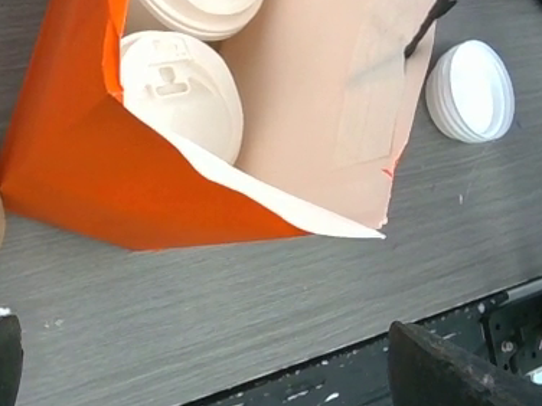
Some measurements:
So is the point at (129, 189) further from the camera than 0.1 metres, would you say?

Yes.

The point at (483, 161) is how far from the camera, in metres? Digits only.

0.632

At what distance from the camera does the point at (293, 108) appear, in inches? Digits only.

12.1

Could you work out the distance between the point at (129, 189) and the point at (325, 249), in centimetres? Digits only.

29.3

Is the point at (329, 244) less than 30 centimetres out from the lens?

No.

